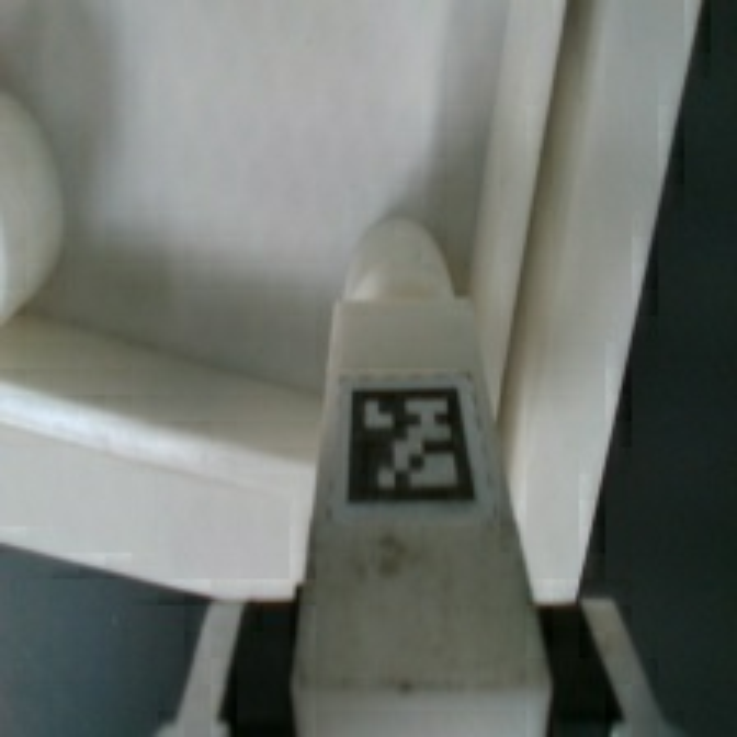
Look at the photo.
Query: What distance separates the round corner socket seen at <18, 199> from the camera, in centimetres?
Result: around 13.2 centimetres
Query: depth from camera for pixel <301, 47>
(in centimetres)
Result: around 14.0 centimetres
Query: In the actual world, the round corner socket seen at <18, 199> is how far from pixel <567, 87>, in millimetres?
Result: around 136 millimetres
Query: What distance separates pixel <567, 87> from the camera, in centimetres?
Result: around 12.1 centimetres
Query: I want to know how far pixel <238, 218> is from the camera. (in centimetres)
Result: around 14.9 centimetres
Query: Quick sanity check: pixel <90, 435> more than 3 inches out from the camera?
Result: yes
